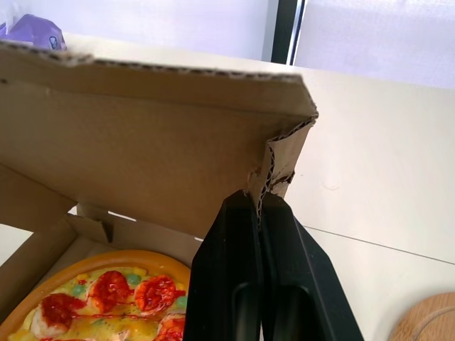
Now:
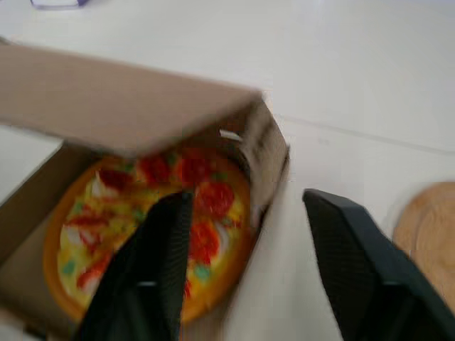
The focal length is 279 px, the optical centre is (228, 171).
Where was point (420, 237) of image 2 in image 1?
out of view
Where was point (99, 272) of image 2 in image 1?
out of view
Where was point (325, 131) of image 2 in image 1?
hidden
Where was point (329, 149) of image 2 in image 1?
hidden
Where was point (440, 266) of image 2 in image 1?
out of view
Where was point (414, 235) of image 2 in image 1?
out of view
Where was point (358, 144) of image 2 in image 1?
[335, 246]
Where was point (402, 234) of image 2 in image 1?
out of view
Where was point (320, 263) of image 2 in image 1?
on the gripper
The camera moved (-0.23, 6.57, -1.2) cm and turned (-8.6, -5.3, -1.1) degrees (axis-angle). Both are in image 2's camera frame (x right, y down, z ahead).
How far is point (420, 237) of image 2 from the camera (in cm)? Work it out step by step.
Same point in image 1: out of view, so can't triangulate
Depth by eye ≈ 22.8 cm
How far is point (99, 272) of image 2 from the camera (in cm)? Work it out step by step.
Same point in image 1: out of view, so can't triangulate
Depth by eye ≈ 20.3 cm
